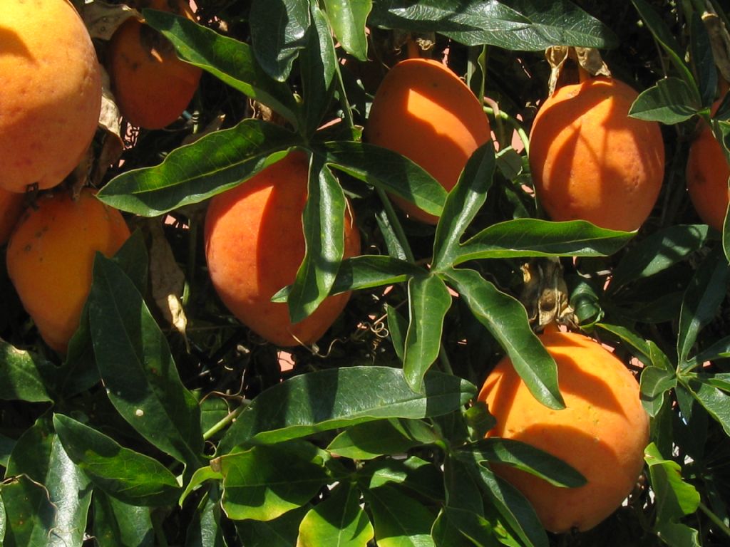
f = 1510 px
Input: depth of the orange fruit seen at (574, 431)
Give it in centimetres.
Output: about 42.6 cm
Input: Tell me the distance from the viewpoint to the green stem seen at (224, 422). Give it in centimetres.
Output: about 43.6 cm
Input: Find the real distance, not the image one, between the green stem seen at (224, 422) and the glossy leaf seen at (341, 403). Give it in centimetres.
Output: about 4.7 cm
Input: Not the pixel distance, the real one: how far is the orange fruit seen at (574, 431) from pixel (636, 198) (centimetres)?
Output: about 7.5 cm
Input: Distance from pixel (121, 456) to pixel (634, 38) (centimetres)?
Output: about 24.4 cm
